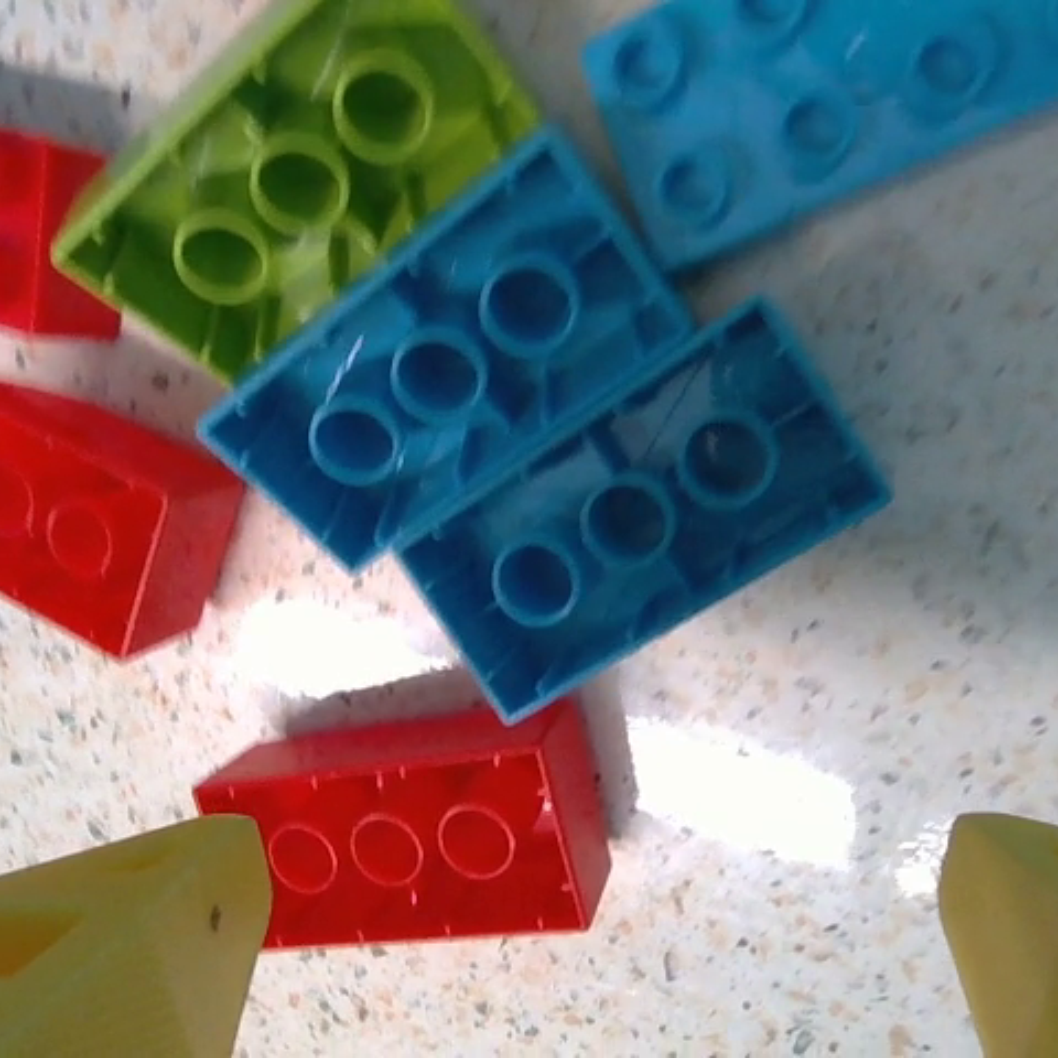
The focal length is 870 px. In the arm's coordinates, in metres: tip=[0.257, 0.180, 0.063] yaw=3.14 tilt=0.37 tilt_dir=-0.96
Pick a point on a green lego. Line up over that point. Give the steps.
Green lego: pixel (344, 115)
Spot straight below the gripper: (671, 690)
Gap right in the image ~ -0.040 m
Gap up in the image ~ 0.086 m
Image right, in the arm's axes = (cos(yaw), sin(yaw)) = (cos(3.14), sin(3.14)) = (-1.000, 0.002)
Image up, in the arm's axes = (-sin(yaw), cos(yaw)) = (-0.002, -1.000)
Move = gap right * image right + gap up * image up = -0.040 * (-1.000, 0.002) + 0.086 * (-0.002, -1.000) = (0.040, -0.086) m
Goal = tip + move = (0.257, 0.180) + (0.040, -0.086) = (0.297, 0.094) m
Distance to move = sqrt(0.040**2 + (-0.086)**2) = 0.095 m
Lined up before moving (within 0.02 m)? 0.095 >= 0.02, so no
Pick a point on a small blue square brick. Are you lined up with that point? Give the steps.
Small blue square brick: pixel (525, 303)
Spot straight below the gripper: (671, 690)
Gap right in the image ~ -0.017 m
Gap up in the image ~ 0.062 m
Image right, in the arm's axes = (cos(yaw), sin(yaw)) = (cos(3.14), sin(3.14)) = (-1.000, 0.002)
Image up, in the arm's axes = (-sin(yaw), cos(yaw)) = (-0.002, -1.000)
Move = gap right * image right + gap up * image up = -0.017 * (-1.000, 0.002) + 0.062 * (-0.002, -1.000) = (0.017, -0.062) m
Goal = tip + move = (0.257, 0.180) + (0.017, -0.062) = (0.274, 0.118) m
Distance to move = sqrt(0.017**2 + (-0.062)**2) = 0.064 m
Lined up (within 0.02 m)? 0.064 >= 0.02, so no
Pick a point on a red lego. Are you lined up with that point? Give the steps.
Red lego: pixel (89, 516)
Spot straight below the gripper: (671, 690)
Gap right in the image ~ -0.094 m
Gap up in the image ~ 0.031 m
Image right, in the arm's axes = (cos(yaw), sin(yaw)) = (cos(3.14), sin(3.14)) = (-1.000, 0.002)
Image up, in the arm's axes = (-sin(yaw), cos(yaw)) = (-0.002, -1.000)
Move = gap right * image right + gap up * image up = -0.094 * (-1.000, 0.002) + 0.031 * (-0.002, -1.000) = (0.094, -0.031) m
Goal = tip + move = (0.257, 0.180) + (0.094, -0.031) = (0.351, 0.149) m
Distance to move = sqrt(0.094**2 + (-0.031)**2) = 0.099 m
Lined up (within 0.02 m)? 0.099 >= 0.02, so no
